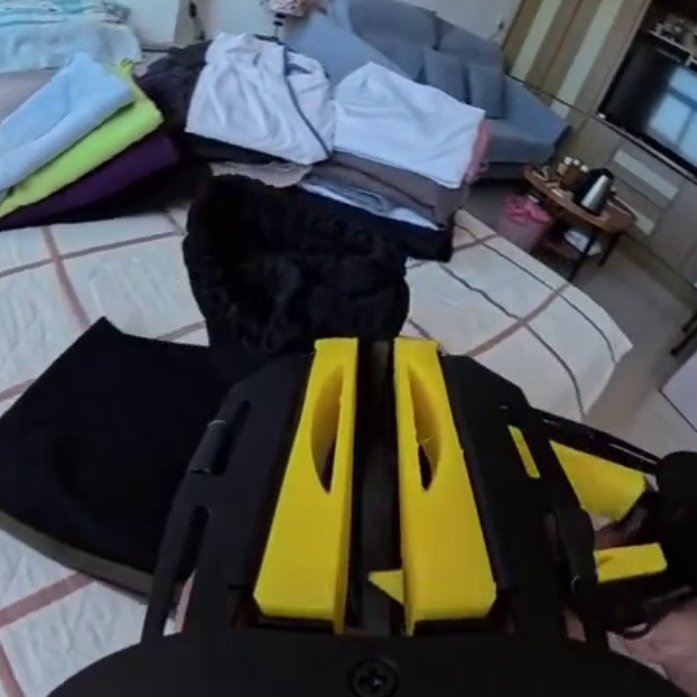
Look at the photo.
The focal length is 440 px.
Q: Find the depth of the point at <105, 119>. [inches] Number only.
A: 24.0
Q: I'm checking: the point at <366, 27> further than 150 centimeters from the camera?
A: yep
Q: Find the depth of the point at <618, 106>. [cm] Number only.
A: 349.8
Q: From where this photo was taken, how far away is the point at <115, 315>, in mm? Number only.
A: 556
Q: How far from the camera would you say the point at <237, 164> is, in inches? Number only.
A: 32.4
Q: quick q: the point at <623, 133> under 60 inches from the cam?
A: nope
